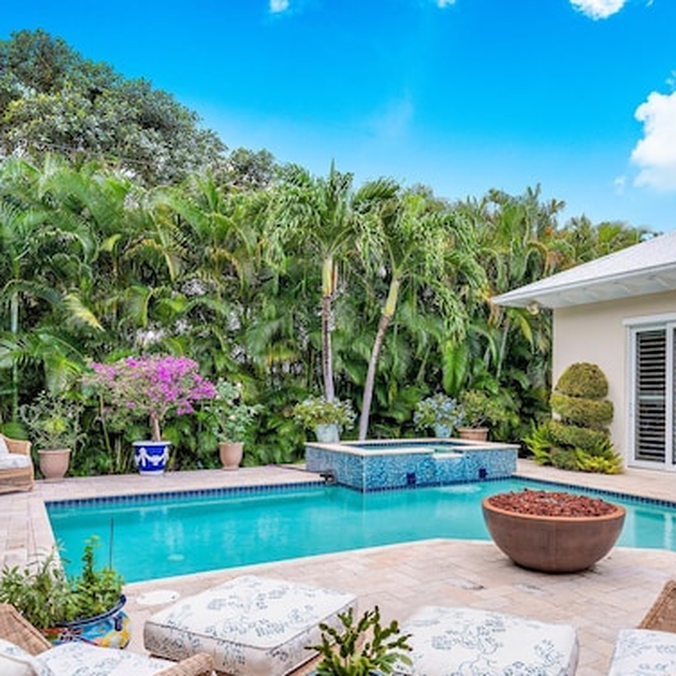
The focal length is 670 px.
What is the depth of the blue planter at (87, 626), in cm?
296.7
